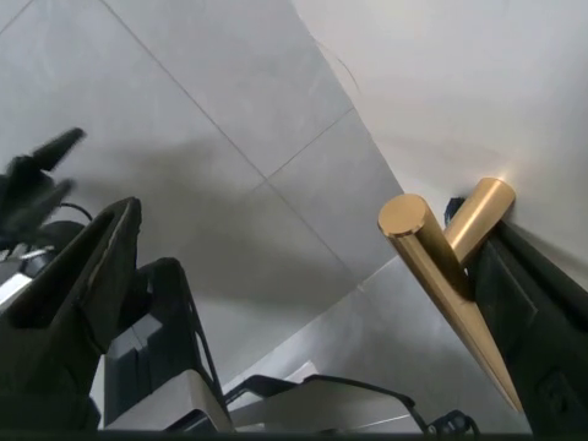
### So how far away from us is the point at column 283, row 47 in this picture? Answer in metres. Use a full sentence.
Looking through the camera, the point at column 283, row 47 is about 0.569 m away.

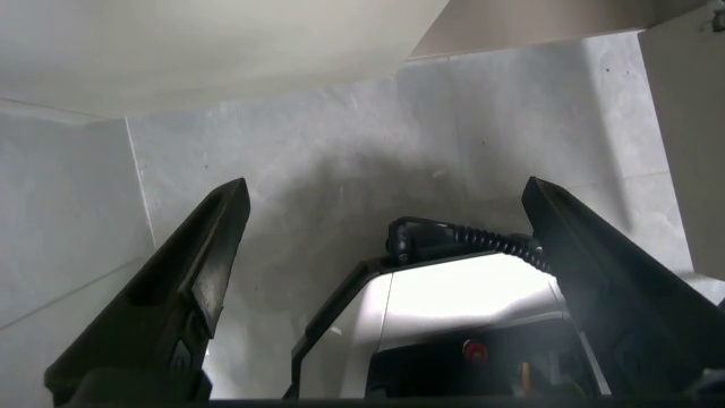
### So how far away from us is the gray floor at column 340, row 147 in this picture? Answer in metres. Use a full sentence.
Looking through the camera, the gray floor at column 340, row 147 is about 0.641 m away.

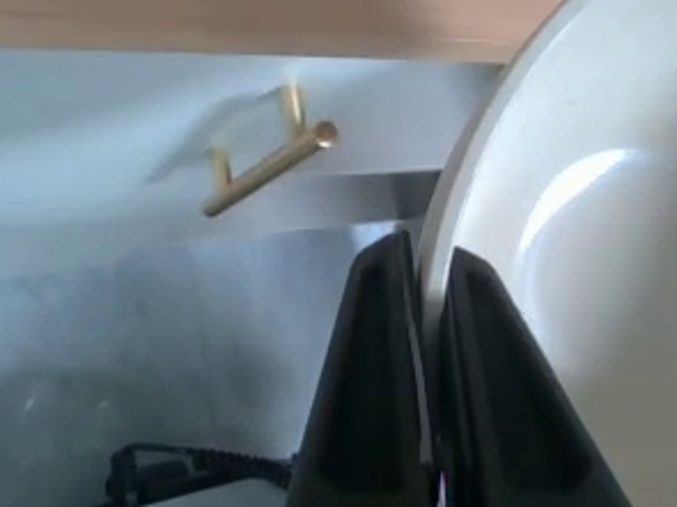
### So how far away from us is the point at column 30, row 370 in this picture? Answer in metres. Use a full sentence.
Looking through the camera, the point at column 30, row 370 is about 0.878 m away.

